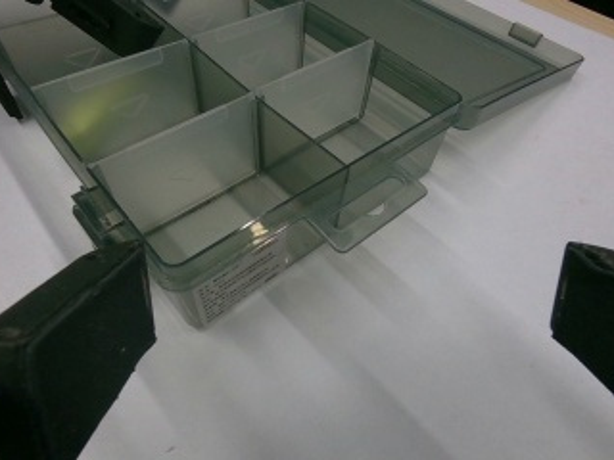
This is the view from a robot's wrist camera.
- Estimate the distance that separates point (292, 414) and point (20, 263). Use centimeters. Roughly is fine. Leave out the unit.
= 11
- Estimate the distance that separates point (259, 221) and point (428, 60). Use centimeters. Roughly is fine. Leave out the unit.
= 19
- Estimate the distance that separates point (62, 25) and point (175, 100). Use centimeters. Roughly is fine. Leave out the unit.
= 6
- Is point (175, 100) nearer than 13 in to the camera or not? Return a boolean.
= true
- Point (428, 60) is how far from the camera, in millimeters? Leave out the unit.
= 256
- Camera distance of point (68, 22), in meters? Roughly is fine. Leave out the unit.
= 0.19
